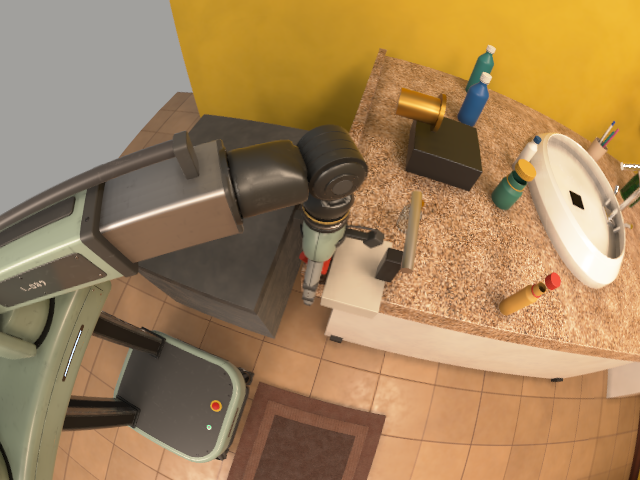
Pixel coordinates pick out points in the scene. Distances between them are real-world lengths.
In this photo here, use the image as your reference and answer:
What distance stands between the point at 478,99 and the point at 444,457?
157.0 cm

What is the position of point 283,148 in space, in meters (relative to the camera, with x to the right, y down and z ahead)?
(-0.034, -0.084, 0.256)

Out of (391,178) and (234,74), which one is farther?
(234,74)

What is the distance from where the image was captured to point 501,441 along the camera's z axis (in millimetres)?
1083

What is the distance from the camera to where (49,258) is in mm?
182

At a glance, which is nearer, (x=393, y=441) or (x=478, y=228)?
(x=478, y=228)

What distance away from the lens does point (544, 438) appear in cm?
105.4

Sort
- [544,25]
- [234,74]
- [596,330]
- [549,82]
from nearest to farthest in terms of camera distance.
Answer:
1. [596,330]
2. [544,25]
3. [549,82]
4. [234,74]

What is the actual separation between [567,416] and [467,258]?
1.734m

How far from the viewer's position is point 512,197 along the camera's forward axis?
1.961 feet

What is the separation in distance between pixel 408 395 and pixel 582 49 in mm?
1850

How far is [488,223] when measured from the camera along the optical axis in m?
0.626

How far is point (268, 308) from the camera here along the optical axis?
0.999 meters

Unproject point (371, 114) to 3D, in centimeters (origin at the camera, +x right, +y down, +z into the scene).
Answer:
(15.3, -37.2, 79.2)

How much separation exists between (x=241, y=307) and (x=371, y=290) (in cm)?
44.5

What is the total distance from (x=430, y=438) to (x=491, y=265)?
109.3cm

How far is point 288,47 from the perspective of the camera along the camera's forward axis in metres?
1.235

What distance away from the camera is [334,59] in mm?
1241

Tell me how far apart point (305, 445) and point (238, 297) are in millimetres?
855

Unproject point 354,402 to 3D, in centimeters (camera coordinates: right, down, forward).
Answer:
(16.5, 77.5, 122.0)

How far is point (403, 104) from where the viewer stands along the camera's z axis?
58.3cm

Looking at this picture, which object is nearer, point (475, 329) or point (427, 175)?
point (475, 329)

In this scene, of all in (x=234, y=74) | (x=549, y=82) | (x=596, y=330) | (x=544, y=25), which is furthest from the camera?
(x=234, y=74)
